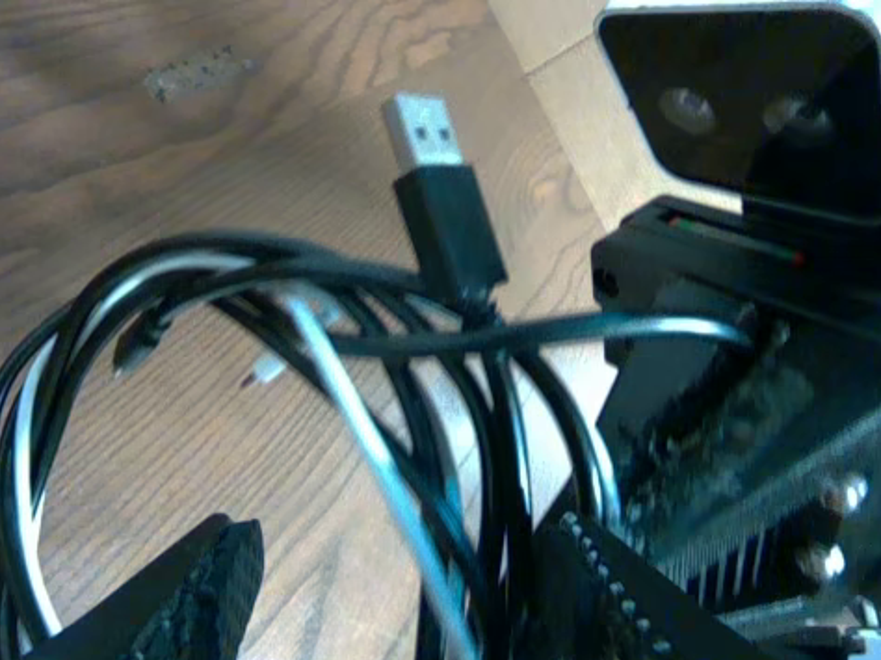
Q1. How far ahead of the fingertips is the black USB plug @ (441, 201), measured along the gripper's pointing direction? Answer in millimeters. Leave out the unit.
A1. 22

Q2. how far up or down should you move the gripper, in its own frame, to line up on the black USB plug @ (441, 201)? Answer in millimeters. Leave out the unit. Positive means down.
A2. -50

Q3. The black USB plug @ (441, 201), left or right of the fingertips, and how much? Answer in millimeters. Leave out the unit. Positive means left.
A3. -7

